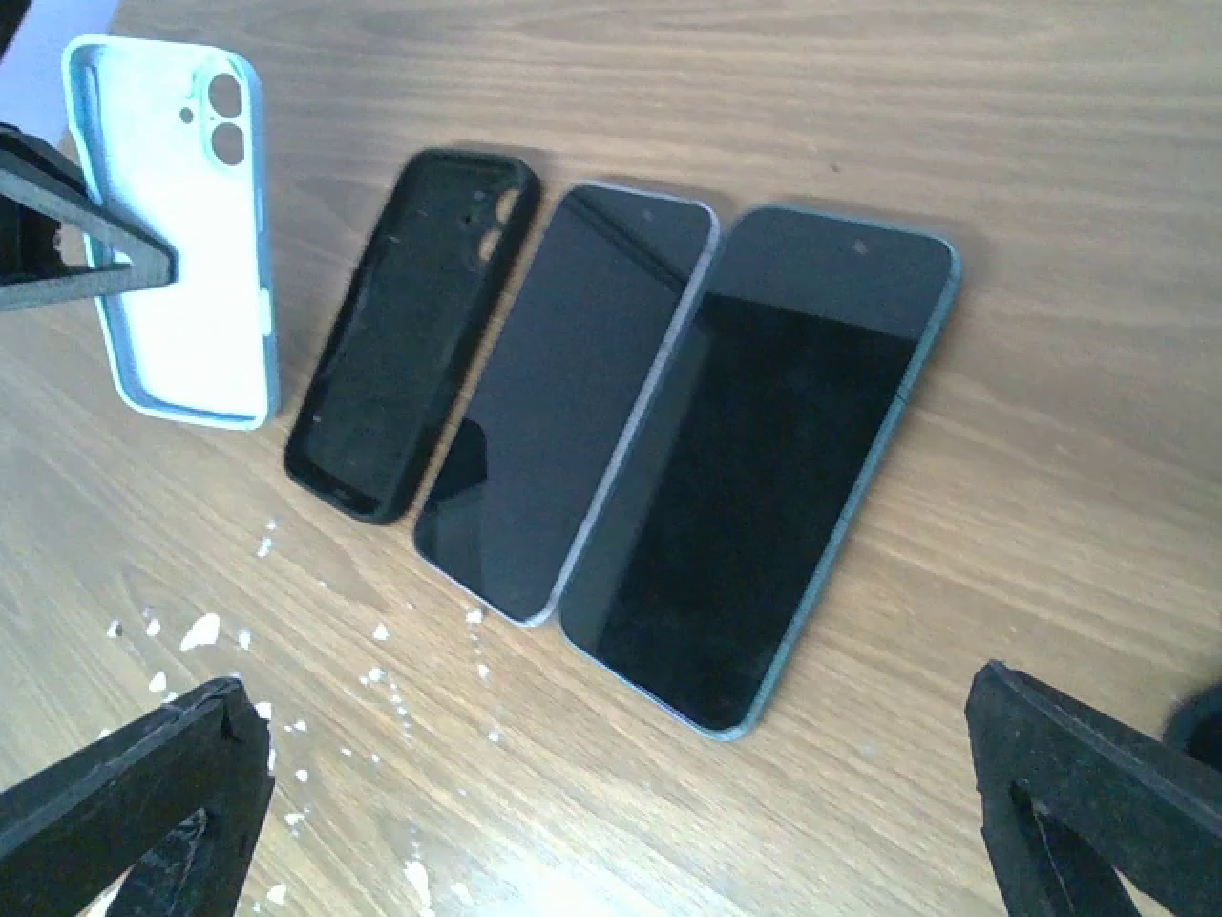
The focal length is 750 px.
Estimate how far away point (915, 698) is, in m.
0.182
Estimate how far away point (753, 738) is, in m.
0.199
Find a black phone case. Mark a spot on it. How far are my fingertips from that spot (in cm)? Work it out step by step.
Where the fingertips would meet: pixel (617, 718), depth ≈ 9.6 cm
Black phone case: pixel (443, 323), depth ≈ 29.0 cm
Ahead = object depth - fingertip depth = 29.0 - 9.6 = 19.4 cm
Right of the fingertips ≈ -6.7 cm
Down from the fingertips ≈ -8.6 cm
Distance = √(ahead² + right² + down²) = √(19.4² + (-6.7)² + (-8.6)²) = 22.3 cm
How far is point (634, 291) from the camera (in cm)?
24.2
